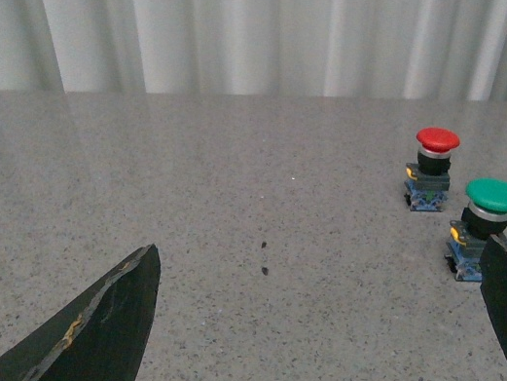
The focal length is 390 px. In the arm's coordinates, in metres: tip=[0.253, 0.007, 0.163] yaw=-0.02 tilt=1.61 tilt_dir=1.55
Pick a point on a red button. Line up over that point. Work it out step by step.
Red button: at (434, 168)
Spot straight below the gripper: below the picture
Error right in the picture ≈ 0.140 m
Error up in the picture ≈ 0.242 m
Picture right, in the arm's axes = (cos(yaw), sin(yaw)) = (cos(-0.02), sin(-0.02)) = (1.000, -0.020)
Picture up, in the arm's axes = (-sin(yaw), cos(yaw)) = (0.020, 1.000)
Move = error right × picture right + error up × picture up = 0.140 × (1.000, -0.020) + 0.242 × (0.020, 1.000) = (0.145, 0.239) m
New position = tip + move = (0.253, 0.007) + (0.145, 0.239) = (0.398, 0.246) m
Distance to move = √(0.145² + 0.239²) = 0.280 m
Lined up to begin with (within 0.02 m)? 0.280 ≥ 0.02, so no
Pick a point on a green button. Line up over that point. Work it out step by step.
Green button: at (488, 226)
Spot straight below the gripper: below the picture
Error right in the picture ≈ 0.144 m
Error up in the picture ≈ 0.146 m
Picture right, in the arm's axes = (cos(yaw), sin(yaw)) = (cos(-0.02), sin(-0.02)) = (1.000, -0.020)
Picture up, in the arm's axes = (-sin(yaw), cos(yaw)) = (0.020, 1.000)
Move = error right × picture right + error up × picture up = 0.144 × (1.000, -0.020) + 0.146 × (0.020, 1.000) = (0.147, 0.143) m
New position = tip + move = (0.253, 0.007) + (0.147, 0.143) = (0.400, 0.150) m
Distance to move = √(0.147² + 0.143²) = 0.205 m
Lined up to begin with (within 0.02 m)? 0.205 ≥ 0.02, so no
